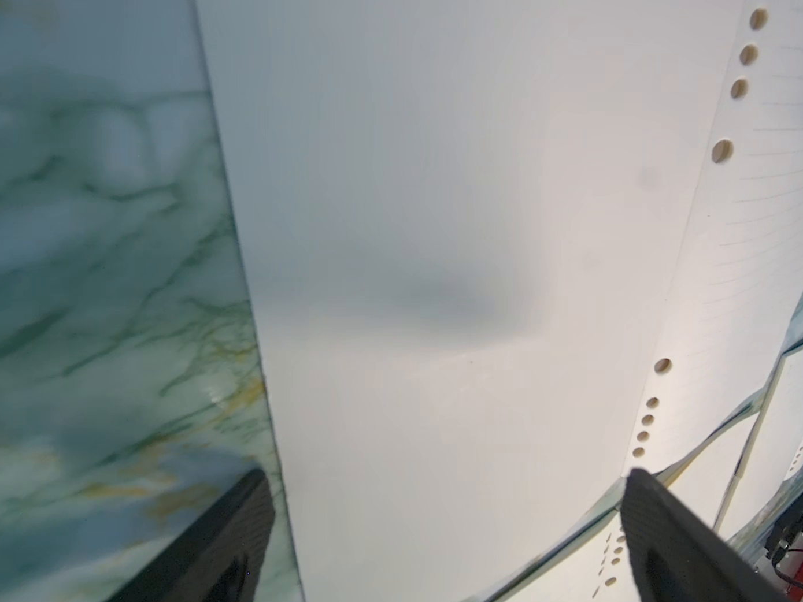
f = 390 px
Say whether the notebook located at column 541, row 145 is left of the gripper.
No
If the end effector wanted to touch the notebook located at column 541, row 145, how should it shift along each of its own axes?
Right: 2.7 cm, up: 7.0 cm, forward: 4.1 cm
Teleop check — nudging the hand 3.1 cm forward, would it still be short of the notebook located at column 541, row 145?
Yes
